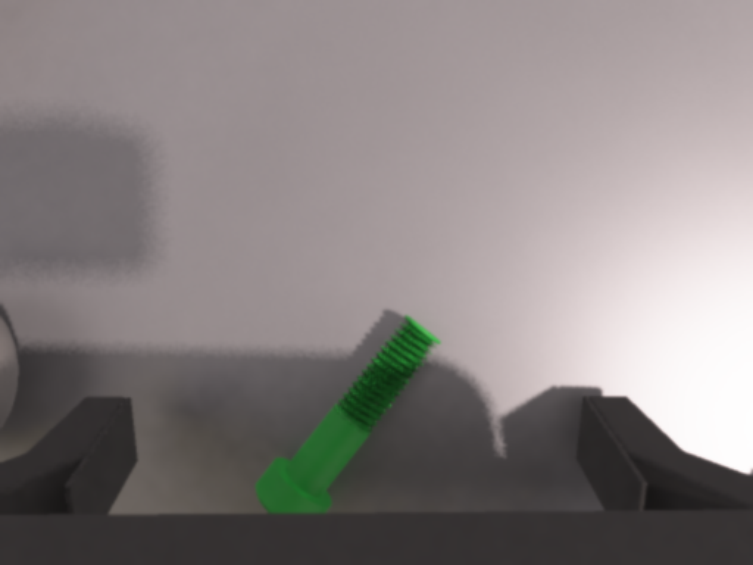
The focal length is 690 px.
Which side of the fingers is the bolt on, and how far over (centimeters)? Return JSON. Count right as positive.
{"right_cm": -0.2}
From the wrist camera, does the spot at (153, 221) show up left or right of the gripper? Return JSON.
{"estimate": "left"}
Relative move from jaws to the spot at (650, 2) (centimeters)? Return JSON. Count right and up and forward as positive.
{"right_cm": 5.2, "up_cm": 6.8, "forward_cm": 3.0}
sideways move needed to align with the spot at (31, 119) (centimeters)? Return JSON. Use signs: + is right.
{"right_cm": -6.3}
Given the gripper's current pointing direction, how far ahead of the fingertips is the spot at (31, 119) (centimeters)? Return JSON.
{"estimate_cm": 3.8}
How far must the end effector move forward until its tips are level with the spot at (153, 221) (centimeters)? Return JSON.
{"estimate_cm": 2.7}
